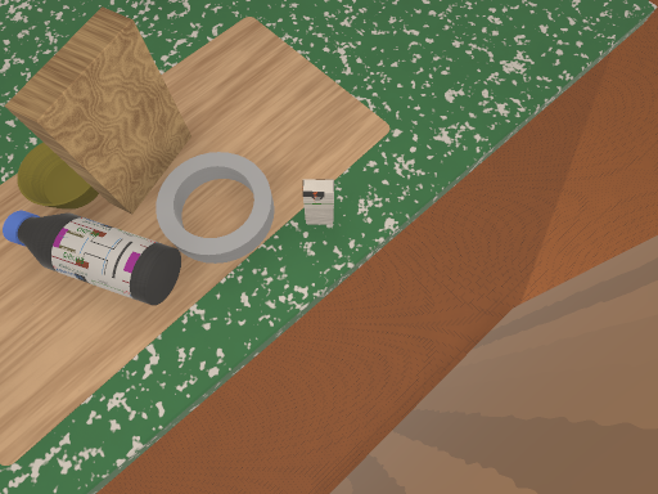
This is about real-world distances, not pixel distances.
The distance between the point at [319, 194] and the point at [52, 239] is 23 centimetres.
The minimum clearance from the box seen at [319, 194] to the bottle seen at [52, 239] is 12 centimetres.
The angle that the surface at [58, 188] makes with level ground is 0°.
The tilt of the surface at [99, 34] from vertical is 90°.
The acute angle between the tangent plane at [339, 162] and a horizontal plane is 0°.
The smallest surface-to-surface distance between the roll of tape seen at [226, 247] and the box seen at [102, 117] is 2 centimetres.
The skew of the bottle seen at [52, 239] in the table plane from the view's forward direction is 72°.
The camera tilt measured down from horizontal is 69°.
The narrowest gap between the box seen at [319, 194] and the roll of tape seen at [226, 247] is 3 centimetres.
